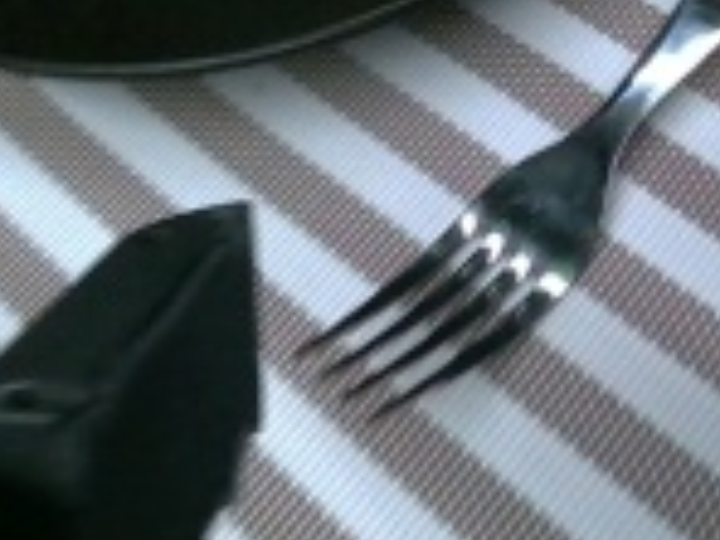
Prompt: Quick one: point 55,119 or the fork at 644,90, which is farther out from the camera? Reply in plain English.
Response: Point 55,119 sits farther back.

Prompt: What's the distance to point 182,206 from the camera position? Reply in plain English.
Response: Close to 8in.

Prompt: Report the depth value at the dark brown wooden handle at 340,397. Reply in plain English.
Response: I'd need a view that shows the dark brown wooden handle, and this one doesn't.

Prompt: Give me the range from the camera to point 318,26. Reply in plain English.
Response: Roughly 8in from the viewpoint.

